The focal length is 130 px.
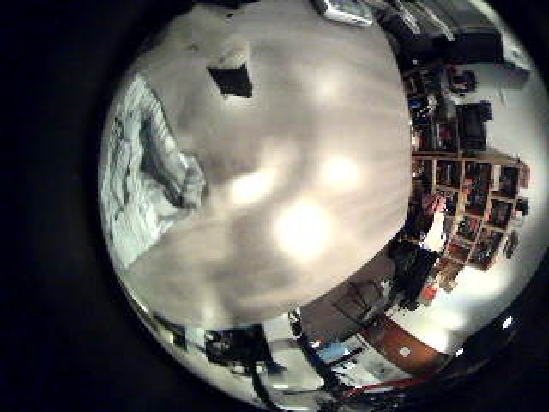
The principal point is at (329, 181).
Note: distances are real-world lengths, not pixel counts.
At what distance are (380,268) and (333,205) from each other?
2.28m

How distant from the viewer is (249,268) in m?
0.19

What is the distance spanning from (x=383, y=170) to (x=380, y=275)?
7.935ft

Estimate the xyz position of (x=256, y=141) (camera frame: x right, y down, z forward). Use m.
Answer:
(-0.111, -0.061, 0.176)

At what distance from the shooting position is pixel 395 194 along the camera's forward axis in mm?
362

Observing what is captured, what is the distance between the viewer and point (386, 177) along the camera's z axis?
330mm

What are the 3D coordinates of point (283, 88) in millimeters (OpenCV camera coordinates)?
(-77, -157, 181)

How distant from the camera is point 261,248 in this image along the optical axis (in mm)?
198

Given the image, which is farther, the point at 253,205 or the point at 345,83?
the point at 345,83

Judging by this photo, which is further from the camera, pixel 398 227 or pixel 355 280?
pixel 355 280

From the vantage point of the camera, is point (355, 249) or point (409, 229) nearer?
point (355, 249)

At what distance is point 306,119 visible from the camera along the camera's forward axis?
20.8cm

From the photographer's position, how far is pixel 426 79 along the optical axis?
3.570 ft

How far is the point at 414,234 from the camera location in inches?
44.75

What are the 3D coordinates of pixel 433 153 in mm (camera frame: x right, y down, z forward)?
(1346, -360, 1362)

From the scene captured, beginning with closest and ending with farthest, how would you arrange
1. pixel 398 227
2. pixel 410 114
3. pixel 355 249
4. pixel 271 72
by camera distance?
pixel 271 72
pixel 355 249
pixel 398 227
pixel 410 114

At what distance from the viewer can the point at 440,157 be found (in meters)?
1.30

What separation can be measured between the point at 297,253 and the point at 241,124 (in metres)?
0.25

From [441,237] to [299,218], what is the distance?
1.43 m

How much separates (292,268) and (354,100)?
383 millimetres

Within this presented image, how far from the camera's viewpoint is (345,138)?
0.823ft

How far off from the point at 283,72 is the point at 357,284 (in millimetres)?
2319

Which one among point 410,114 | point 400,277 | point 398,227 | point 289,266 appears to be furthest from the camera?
point 400,277
